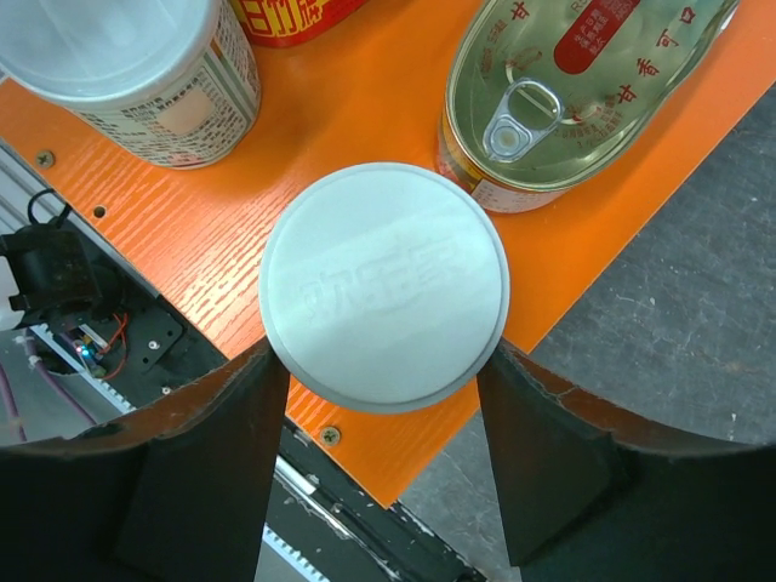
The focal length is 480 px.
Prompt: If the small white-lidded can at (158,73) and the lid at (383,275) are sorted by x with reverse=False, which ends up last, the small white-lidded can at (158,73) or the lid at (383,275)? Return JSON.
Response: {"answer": "the lid"}

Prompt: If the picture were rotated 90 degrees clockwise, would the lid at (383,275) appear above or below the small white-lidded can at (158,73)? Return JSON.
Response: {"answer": "below"}

